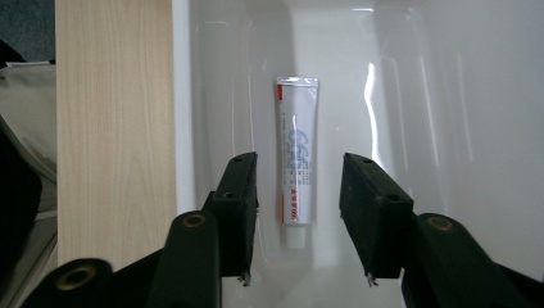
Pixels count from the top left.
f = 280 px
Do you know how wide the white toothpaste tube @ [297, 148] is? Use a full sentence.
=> The breadth of the white toothpaste tube @ [297, 148] is about 2.4 cm.
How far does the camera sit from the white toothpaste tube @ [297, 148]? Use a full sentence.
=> From the look of it, the white toothpaste tube @ [297, 148] is 22.1 cm from the camera.
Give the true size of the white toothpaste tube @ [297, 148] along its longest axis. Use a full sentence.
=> The length of the white toothpaste tube @ [297, 148] is about 14.0 cm.
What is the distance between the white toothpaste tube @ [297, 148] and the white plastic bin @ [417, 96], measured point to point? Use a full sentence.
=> distance from the white toothpaste tube @ [297, 148] to the white plastic bin @ [417, 96] is roughly 11.5 cm
